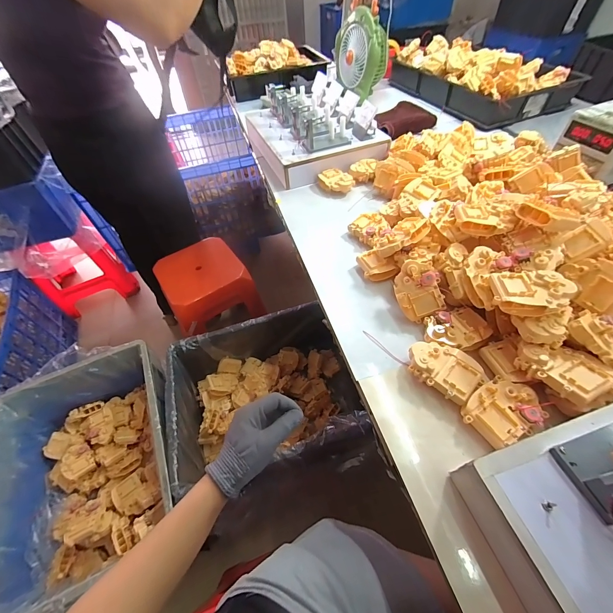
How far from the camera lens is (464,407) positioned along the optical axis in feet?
1.294

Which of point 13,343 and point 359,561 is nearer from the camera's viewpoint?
point 359,561

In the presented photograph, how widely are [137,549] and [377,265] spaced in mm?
515

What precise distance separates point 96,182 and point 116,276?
0.676m

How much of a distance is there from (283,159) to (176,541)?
78.3 cm

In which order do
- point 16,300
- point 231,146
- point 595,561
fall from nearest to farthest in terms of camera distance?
point 595,561 → point 16,300 → point 231,146

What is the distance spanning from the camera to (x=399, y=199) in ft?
2.130

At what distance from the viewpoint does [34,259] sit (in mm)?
1258

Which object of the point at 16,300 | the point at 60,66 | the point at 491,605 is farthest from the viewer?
the point at 16,300

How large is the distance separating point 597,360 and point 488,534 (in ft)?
0.827

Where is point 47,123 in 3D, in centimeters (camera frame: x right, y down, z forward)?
(-69.3, -48.8, 78.0)

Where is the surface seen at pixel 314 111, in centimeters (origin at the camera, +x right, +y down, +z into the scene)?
(2.4, -58.8, 88.1)

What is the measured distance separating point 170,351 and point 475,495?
79.4 cm

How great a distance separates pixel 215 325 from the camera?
1.497 meters

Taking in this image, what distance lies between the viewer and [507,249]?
478mm

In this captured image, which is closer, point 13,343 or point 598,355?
point 598,355

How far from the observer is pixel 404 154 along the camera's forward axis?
759 mm

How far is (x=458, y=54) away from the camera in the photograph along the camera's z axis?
0.989m

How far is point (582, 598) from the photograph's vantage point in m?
0.246

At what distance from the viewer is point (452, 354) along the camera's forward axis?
437 mm

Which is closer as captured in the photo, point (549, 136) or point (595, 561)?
point (595, 561)

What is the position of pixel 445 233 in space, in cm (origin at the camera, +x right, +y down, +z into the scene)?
(24.8, -13.1, 52.2)

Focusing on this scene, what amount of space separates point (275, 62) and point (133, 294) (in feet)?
4.298
